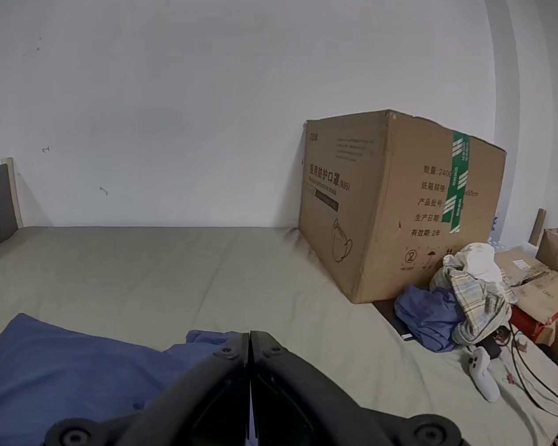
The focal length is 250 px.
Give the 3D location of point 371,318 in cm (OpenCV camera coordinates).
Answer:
(23.8, 23.8, 57.9)

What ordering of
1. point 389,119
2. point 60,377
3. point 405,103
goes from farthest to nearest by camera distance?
point 405,103, point 389,119, point 60,377

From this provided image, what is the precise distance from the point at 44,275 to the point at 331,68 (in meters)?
1.392

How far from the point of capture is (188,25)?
810mm

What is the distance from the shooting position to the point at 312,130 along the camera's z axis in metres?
0.999

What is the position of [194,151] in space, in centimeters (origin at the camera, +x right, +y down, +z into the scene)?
(-35.7, -30.8, 100.4)

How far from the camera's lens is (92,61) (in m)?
0.752

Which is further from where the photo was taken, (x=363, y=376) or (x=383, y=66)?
(x=383, y=66)

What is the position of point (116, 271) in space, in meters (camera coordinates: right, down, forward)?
(-0.499, 0.149, 0.656)

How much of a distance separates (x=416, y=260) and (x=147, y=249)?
2.876ft

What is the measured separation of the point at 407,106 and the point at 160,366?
4.758 feet

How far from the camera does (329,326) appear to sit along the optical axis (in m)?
0.543

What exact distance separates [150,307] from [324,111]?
1.028 meters

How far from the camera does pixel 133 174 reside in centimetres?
97.4

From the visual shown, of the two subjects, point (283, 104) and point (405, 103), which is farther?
point (405, 103)

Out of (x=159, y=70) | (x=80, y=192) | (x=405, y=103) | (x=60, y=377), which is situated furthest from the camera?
(x=405, y=103)

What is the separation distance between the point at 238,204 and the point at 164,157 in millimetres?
395

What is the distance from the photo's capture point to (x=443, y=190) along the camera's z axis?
0.578 m

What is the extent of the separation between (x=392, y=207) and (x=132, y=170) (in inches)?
40.04

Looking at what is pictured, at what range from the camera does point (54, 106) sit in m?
0.766

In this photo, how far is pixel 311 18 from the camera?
2.945 feet

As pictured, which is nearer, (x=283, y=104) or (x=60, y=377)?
(x=60, y=377)

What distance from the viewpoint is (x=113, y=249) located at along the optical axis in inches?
30.76
